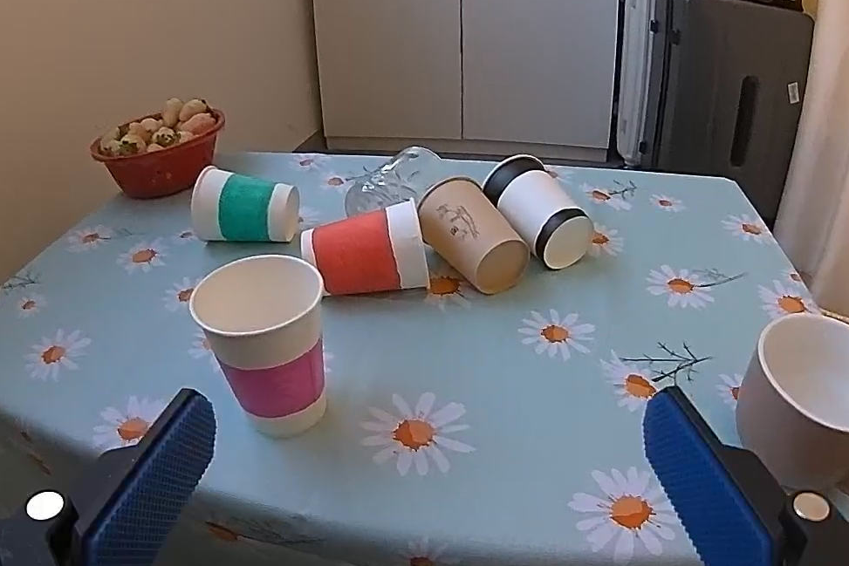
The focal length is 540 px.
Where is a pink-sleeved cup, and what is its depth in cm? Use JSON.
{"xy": [255, 308], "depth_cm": 29.1}
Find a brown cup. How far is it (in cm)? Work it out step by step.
Location: (463, 225)
Edge pixels: (432, 188), (511, 286)
Size in the image = √((511 − 432)² + (286 − 188)²) = 126 px
True size ≈ 10.4 cm
Distance = focal length × true size / size in the image = 540 × 10.4 / 126 = 44.6 cm
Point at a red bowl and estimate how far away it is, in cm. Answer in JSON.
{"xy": [172, 170], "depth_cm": 58.5}
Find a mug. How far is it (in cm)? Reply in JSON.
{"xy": [822, 391], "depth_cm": 26.0}
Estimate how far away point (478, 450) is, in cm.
29.1
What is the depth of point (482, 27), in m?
1.612
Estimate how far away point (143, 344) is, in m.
0.375
